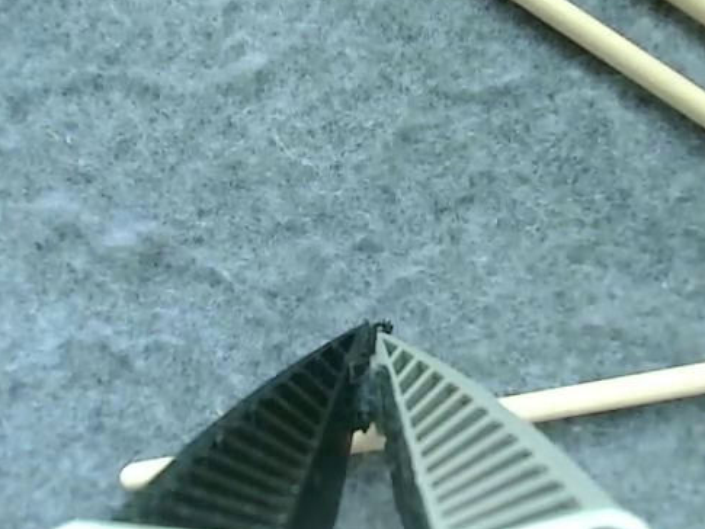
> Measure the straight-line distance from pixel (x=255, y=518) to pixel (x=108, y=397).
Options: 38 mm | 72 mm
72 mm
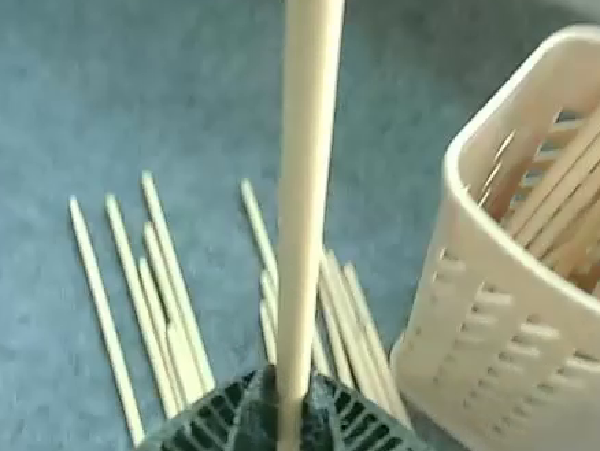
> Measure the straight-line distance from pixel (x=3, y=314) to pixel (x=430, y=362).
Options: 1463 mm | 410 mm | 217 mm | 775 mm
217 mm
